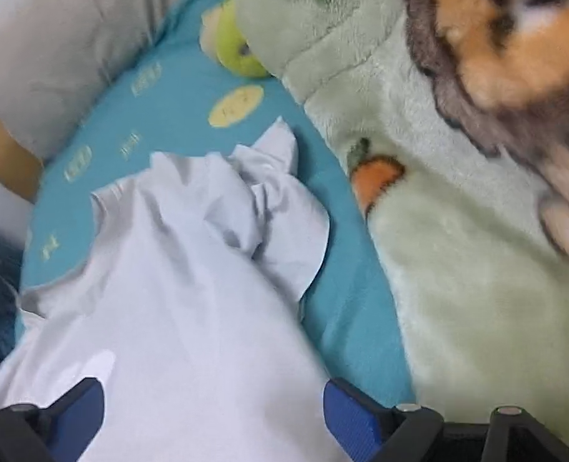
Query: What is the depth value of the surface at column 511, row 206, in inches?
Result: around 7.6 in
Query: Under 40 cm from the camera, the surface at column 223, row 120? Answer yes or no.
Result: no
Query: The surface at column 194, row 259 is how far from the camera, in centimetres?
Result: around 34.1 cm
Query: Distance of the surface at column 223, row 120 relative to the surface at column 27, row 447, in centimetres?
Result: around 46.7 cm
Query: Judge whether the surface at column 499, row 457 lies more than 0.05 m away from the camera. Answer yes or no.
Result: yes
